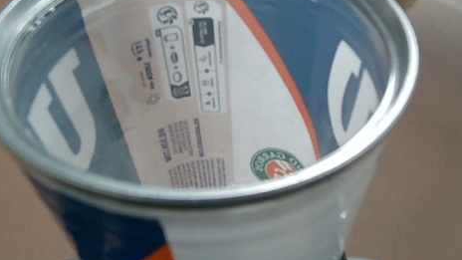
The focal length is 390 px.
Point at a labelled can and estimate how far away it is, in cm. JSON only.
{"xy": [195, 96], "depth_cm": 15.7}
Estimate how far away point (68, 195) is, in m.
0.071
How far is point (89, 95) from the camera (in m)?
0.133
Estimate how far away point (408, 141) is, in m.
0.305
